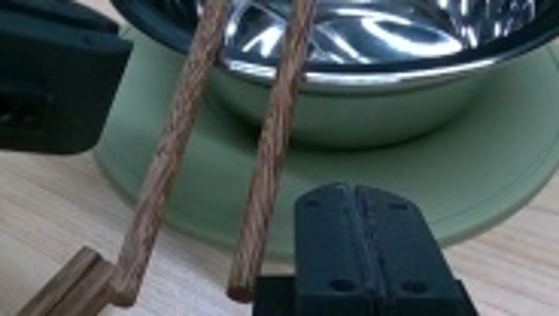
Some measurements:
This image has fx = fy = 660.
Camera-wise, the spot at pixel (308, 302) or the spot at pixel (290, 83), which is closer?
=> Going with the spot at pixel (308, 302).
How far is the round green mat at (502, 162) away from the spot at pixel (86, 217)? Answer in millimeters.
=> Around 121 mm, point to point.
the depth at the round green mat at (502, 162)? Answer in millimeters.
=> About 191 mm from the camera.
